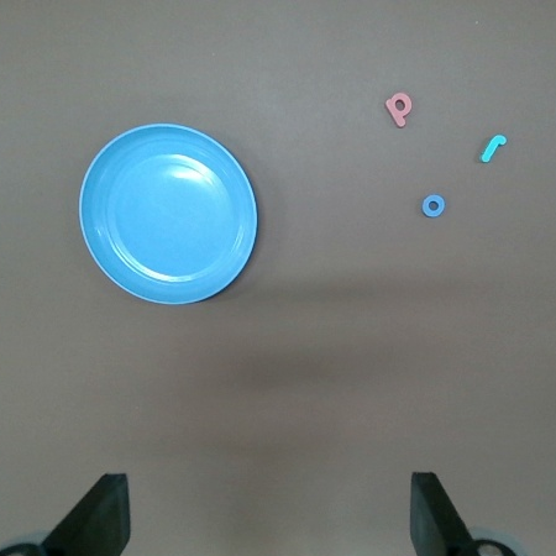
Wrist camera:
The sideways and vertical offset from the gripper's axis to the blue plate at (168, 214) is 0.142 m to the left and 0.128 m up.
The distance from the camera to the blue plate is 0.547 m.
